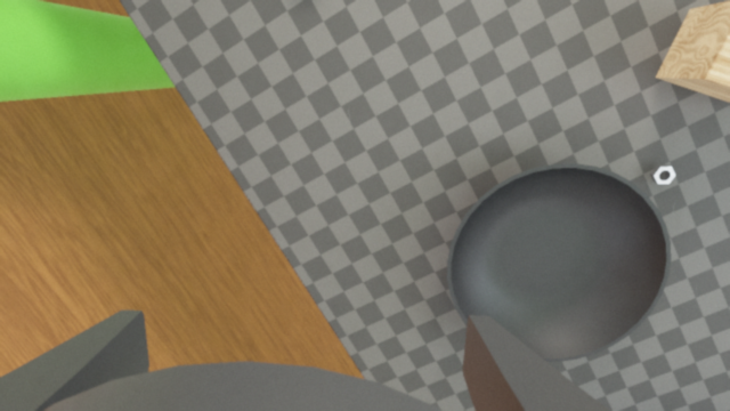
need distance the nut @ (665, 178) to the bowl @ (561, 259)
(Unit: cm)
Approximately 9.5 cm.
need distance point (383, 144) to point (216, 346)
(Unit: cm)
Approximately 55.5 cm.
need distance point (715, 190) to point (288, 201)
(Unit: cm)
Approximately 32.8 cm.
